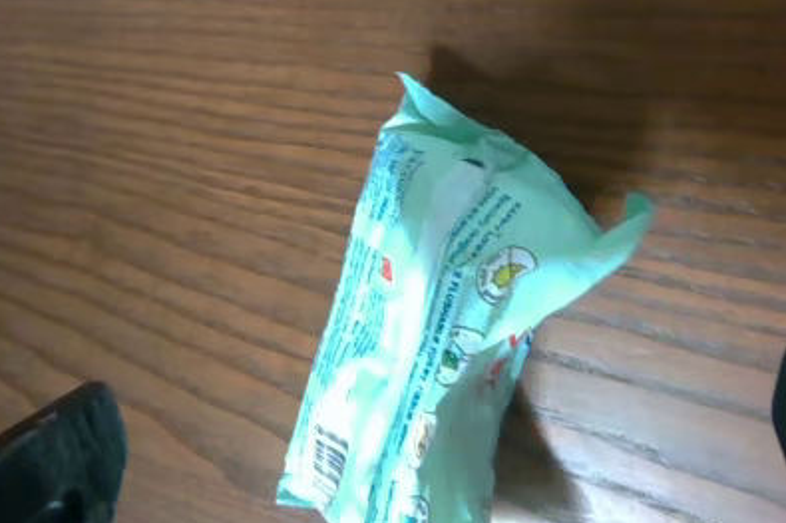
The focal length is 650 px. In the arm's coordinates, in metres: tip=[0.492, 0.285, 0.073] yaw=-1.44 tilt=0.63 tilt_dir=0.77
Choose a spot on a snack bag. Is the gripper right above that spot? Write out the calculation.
Snack bag: at (478, 243)
Going straight down, the gripper lands at: (551, 341)
Offset right in the image ≈ -0.005 m
Offset up in the image ≈ 0.027 m
Image right, in the arm's axes = (cos(yaw), sin(yaw)) = (cos(-1.44), sin(-1.44)) = (0.130, -0.991)
Image up, in the arm's axes = (-sin(yaw), cos(yaw)) = (0.991, 0.130)
Move = offset right × image right + offset up × image up = -0.005 × (0.130, -0.991) + 0.027 × (0.991, 0.130) = (0.026, 0.008) m
Target = tip + move = (0.492, 0.285) + (0.026, 0.008) = (0.518, 0.293) m
Length of the move = √(0.026² + 0.008²) = 0.027 m
Lined up (within 0.02 m)? 0.027 ≥ 0.02, so no
